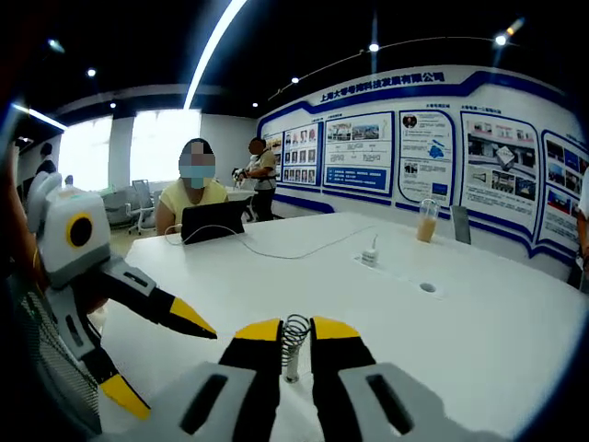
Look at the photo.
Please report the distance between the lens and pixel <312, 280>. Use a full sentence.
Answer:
From where the picture was taken, pixel <312, 280> is about 0.39 m away.
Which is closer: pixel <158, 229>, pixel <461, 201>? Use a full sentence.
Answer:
In the depth comparison of pixel <158, 229> and pixel <461, 201>, the closer one is pixel <158, 229>.
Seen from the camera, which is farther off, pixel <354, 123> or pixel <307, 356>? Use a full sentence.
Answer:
Of pixel <354, 123> and pixel <307, 356>, the one with the larger depth is pixel <354, 123>.
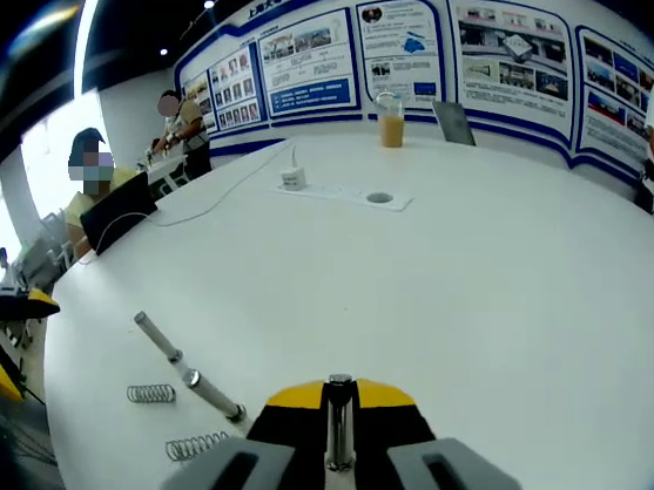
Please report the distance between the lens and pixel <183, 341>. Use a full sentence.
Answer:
From where the picture was taken, pixel <183, 341> is about 0.19 m away.
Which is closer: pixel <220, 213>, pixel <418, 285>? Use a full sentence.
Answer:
In the depth comparison of pixel <220, 213> and pixel <418, 285>, the closer one is pixel <418, 285>.
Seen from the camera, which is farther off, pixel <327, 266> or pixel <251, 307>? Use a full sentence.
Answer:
Of pixel <327, 266> and pixel <251, 307>, the one with the larger depth is pixel <327, 266>.
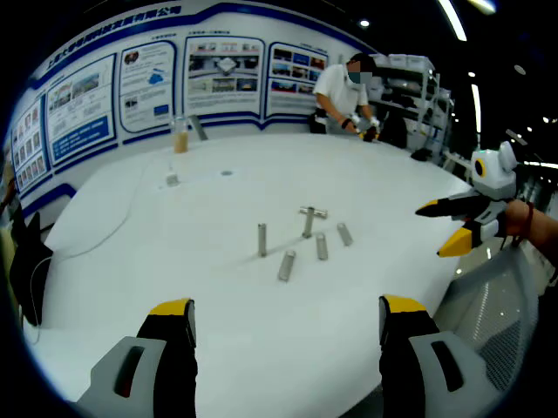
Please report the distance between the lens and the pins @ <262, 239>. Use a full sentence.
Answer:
From where the picture was taken, the pins @ <262, 239> is about 0.26 m away.
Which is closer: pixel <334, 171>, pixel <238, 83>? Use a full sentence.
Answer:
In the depth comparison of pixel <334, 171> and pixel <238, 83>, the closer one is pixel <334, 171>.
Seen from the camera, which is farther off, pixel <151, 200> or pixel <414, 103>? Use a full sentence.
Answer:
Of pixel <151, 200> and pixel <414, 103>, the one with the larger depth is pixel <414, 103>.
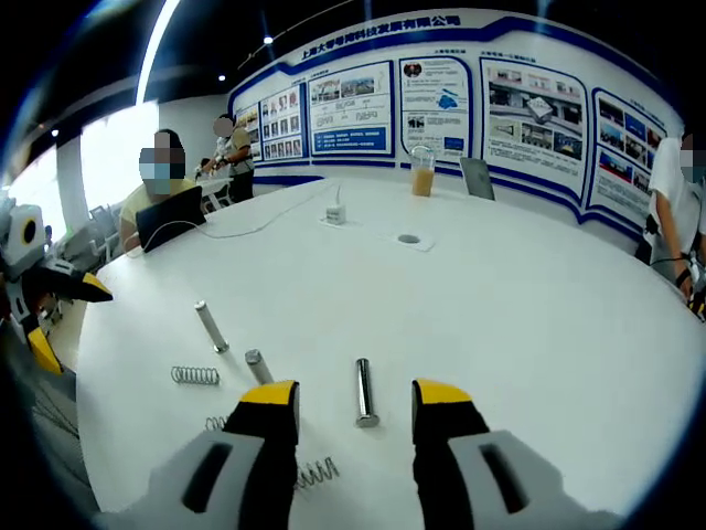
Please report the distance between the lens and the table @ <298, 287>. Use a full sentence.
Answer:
From where the picture was taken, the table @ <298, 287> is about 0.29 m away.
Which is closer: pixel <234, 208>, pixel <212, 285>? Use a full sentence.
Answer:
In the depth comparison of pixel <234, 208> and pixel <212, 285>, the closer one is pixel <212, 285>.
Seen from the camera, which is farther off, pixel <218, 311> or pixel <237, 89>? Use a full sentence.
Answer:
Of pixel <218, 311> and pixel <237, 89>, the one with the larger depth is pixel <237, 89>.
